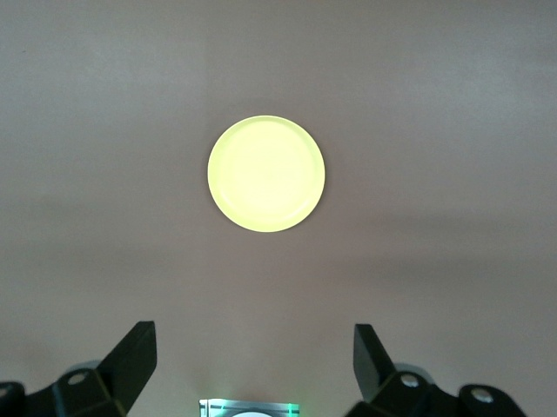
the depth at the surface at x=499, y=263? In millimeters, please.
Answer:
575
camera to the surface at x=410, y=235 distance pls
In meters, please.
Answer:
0.57
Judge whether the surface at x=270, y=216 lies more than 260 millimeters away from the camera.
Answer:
Yep.
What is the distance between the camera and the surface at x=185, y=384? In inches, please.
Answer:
25
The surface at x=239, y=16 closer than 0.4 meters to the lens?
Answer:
Nope.
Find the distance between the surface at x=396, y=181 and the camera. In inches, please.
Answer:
22
